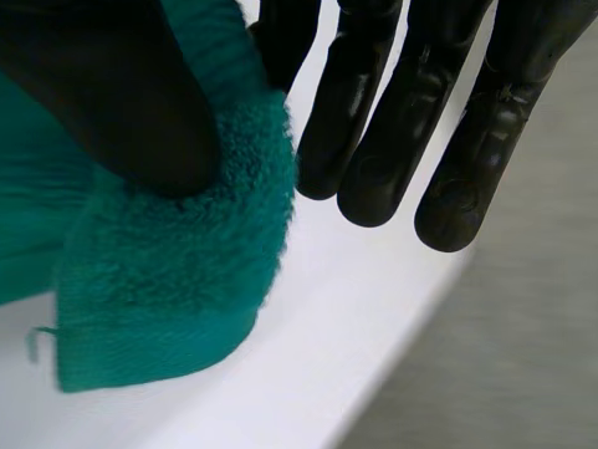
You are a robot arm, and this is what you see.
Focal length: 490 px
For point (x=529, y=399) and point (x=285, y=404), which is farther from the camera?
(A) point (x=529, y=399) (B) point (x=285, y=404)
A
Please report the distance between the lens and point (x=323, y=377).
(A) 15.0 inches (B) 9.5 inches
A
Give me the range from the camera to point (x=430, y=284).
(A) 12.7 inches (B) 7.3 inches (C) 22.0 inches (D) 38.3 inches
C
Checking: how far is point (x=430, y=284) from point (x=407, y=317)?
(A) 2.9 inches (B) 1.5 inches (C) 5.6 inches
A
Need depth of point (x=407, y=317) from the camera.
(A) 19.8 inches (B) 12.1 inches
A
